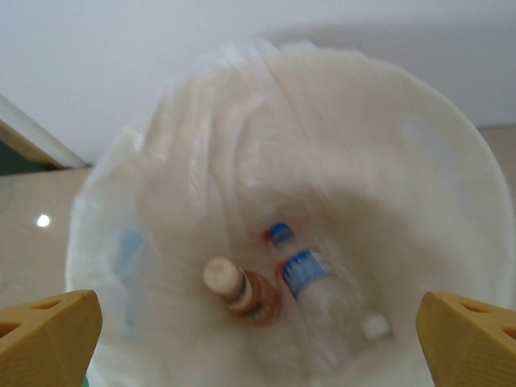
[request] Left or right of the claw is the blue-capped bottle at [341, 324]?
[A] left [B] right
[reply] B
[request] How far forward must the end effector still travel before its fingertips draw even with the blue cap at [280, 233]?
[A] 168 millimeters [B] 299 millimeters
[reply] B
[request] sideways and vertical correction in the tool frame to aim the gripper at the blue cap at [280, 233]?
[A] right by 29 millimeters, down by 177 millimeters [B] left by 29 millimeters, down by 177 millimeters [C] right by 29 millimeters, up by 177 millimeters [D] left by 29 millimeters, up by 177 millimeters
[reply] A
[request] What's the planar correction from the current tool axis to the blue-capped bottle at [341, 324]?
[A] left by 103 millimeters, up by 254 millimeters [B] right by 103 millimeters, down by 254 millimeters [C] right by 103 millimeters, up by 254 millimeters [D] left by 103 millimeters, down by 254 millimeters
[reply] B
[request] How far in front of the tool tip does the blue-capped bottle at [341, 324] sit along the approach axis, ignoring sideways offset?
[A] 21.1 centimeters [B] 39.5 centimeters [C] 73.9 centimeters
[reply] A
